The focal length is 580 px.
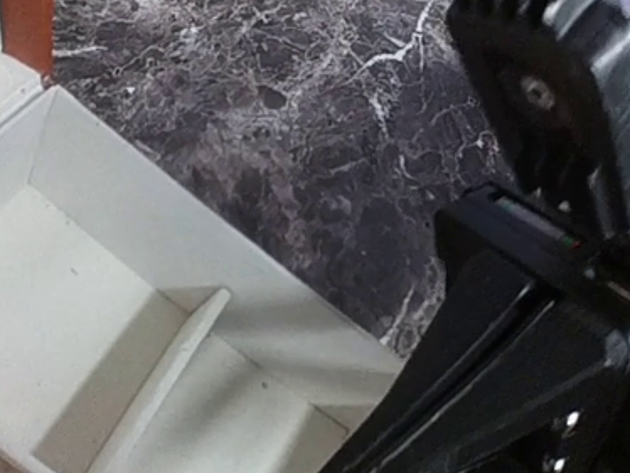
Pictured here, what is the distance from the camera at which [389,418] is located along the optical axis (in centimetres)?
12.6

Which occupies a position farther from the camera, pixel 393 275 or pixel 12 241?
pixel 393 275

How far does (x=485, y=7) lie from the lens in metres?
0.09

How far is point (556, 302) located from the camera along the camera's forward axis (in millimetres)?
125

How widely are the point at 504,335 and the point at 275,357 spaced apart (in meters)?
0.10

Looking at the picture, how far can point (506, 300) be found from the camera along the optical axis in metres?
0.13

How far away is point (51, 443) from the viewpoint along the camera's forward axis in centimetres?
16.5

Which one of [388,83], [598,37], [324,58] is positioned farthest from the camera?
[388,83]

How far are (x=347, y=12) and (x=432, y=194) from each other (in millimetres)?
143

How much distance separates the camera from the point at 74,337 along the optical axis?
18.6cm

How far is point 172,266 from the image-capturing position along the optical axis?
0.20 meters

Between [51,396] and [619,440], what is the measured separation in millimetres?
173

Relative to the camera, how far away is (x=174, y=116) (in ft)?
0.84

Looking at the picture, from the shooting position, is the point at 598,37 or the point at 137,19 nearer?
the point at 598,37

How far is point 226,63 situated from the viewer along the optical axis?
29.1cm

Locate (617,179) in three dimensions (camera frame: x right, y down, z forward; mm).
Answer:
(52, -10, 90)

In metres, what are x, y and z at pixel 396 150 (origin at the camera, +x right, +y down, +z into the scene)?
(0.048, -0.051, 0.338)

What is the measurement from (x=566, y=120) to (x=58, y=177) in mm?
163

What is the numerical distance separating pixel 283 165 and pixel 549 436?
0.19 m

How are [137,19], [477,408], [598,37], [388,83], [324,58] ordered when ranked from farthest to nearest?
[388,83] → [324,58] → [137,19] → [477,408] → [598,37]

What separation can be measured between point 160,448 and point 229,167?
0.429ft

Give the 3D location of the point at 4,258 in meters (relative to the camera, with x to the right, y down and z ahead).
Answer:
(-0.109, 0.008, 0.182)
